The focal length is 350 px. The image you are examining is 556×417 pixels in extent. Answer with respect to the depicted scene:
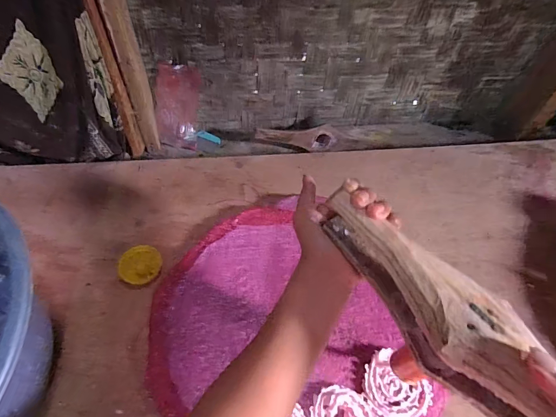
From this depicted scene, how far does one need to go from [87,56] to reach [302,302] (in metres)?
0.485

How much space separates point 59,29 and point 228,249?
406mm

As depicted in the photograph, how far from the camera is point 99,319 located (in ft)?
1.548

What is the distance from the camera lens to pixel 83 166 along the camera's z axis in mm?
617

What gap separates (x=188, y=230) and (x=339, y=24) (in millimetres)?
479

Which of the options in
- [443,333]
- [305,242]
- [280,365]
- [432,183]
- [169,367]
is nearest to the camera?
[443,333]

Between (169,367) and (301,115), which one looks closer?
(169,367)

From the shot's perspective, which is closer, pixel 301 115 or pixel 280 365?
pixel 280 365

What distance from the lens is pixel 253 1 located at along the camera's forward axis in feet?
2.078

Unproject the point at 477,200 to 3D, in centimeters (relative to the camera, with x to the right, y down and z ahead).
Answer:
(33.2, -1.3, 63.0)

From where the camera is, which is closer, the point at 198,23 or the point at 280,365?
the point at 280,365

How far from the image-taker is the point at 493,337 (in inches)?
10.41

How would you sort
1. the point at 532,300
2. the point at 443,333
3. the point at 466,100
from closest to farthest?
1. the point at 443,333
2. the point at 532,300
3. the point at 466,100

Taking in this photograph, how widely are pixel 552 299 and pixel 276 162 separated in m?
0.461

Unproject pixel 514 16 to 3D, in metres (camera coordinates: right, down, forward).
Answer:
(0.435, -0.358, 0.705)

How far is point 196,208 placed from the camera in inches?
23.15

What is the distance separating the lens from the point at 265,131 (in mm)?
757

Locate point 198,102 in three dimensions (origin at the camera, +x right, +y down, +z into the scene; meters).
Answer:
(-0.176, -0.233, 0.758)

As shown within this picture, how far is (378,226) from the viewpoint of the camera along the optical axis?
1.043 ft

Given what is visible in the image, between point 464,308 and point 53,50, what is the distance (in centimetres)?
61.8

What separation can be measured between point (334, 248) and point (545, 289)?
1.228ft

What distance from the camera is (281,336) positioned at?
331mm

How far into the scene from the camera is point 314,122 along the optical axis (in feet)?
2.735
